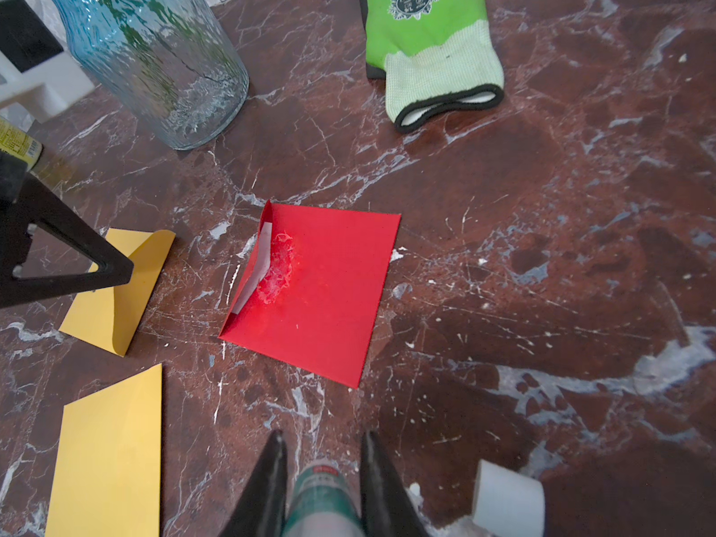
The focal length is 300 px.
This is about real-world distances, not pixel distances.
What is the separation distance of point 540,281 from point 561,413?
0.061 meters

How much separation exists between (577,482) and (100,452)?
297mm

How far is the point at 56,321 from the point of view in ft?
0.909

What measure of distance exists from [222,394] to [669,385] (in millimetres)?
235

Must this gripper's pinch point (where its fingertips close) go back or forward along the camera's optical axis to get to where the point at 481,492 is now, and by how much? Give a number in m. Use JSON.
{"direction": "forward", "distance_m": 0.035}

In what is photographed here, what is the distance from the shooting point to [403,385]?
173 millimetres

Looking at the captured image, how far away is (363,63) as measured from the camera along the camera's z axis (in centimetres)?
28.4

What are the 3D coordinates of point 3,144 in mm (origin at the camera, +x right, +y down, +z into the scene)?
(-537, -175, 394)

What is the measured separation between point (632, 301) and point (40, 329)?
483 millimetres

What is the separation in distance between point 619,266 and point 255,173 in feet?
0.854

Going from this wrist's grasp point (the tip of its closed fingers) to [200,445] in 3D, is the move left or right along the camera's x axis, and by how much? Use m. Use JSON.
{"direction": "left", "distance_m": 0.094}

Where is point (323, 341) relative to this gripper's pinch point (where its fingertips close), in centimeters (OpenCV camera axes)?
(-1.2, -0.8, 9.8)

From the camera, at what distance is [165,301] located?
0.244m

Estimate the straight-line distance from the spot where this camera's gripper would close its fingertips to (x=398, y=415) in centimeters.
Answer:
8.4

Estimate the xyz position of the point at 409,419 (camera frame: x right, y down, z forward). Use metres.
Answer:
(0.026, 0.075, 0.166)

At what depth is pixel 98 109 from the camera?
0.432 meters

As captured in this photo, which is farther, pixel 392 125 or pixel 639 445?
pixel 392 125

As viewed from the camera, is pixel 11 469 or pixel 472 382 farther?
pixel 11 469

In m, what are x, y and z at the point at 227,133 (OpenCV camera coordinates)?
(-0.139, -0.134, 0.306)

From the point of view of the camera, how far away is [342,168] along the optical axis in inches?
9.61

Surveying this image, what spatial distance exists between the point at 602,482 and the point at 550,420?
0.025 metres

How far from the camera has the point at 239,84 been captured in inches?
12.19

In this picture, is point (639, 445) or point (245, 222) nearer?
point (639, 445)

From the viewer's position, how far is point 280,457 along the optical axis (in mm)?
76

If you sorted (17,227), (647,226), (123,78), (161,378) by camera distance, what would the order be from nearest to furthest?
(17,227) → (647,226) → (161,378) → (123,78)

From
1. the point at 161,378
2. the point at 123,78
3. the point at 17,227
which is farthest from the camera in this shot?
the point at 123,78

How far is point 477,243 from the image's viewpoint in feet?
0.632
